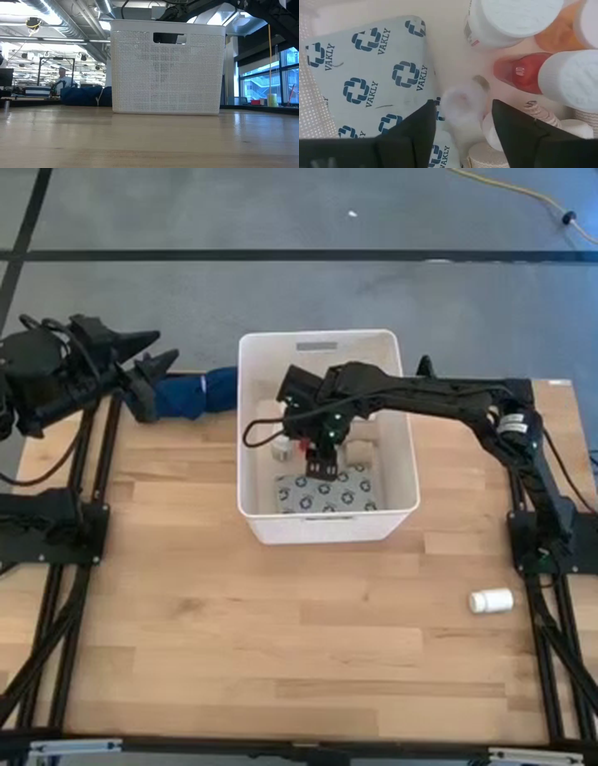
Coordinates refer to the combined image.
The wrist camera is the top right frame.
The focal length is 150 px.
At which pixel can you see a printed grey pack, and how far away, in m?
(369, 79), 0.140 m

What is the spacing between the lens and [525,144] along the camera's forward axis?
0.235 ft

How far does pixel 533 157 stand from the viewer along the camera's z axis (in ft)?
0.219

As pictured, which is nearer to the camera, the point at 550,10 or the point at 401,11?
the point at 550,10

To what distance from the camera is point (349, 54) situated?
134 mm

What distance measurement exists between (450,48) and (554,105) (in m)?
0.135

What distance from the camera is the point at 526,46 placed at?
16.6cm

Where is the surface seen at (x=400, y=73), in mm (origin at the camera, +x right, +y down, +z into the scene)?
(-44, -10, 140)

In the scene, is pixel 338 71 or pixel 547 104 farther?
pixel 547 104

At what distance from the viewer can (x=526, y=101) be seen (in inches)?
6.81

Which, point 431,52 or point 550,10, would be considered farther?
point 431,52

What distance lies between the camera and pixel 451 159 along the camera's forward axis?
15.2 cm

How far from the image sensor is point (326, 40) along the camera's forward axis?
0.129 meters

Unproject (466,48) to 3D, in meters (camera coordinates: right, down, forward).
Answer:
(0.020, -0.039, 0.169)

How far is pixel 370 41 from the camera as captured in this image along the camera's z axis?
135 mm

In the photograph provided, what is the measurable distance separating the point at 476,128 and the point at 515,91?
0.203 feet

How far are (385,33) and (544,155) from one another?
0.142 meters

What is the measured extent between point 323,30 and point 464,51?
168mm
